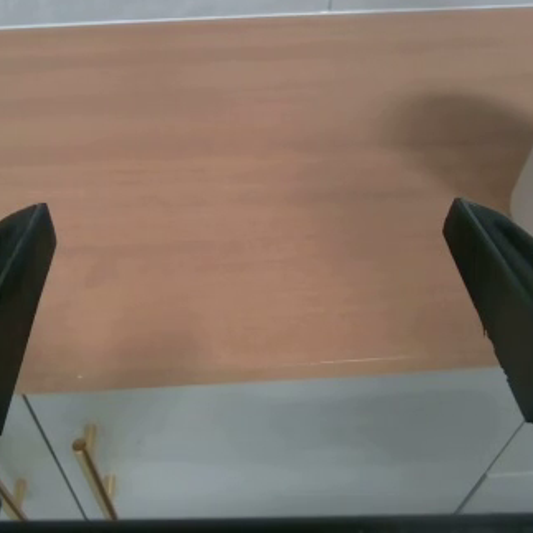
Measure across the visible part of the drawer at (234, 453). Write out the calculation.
True size ≈ 39.0 cm
Edge pixels: (62, 464), (508, 438)
Size in the image = √((508 − 62)² + (464 − 438)²) = 447 px
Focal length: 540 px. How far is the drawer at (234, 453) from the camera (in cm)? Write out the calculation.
Depth = focal length × true size ÷ size in the image = 540 × 39.0 ÷ 447 = 47.1 cm
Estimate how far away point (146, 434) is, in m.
0.40
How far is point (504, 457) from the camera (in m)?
0.51
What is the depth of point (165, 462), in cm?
44.5
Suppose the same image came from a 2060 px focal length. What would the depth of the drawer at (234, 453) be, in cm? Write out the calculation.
Depth = focal length × true size ÷ size in the image = 2060 × 39.0 ÷ 447 = 179.7 cm
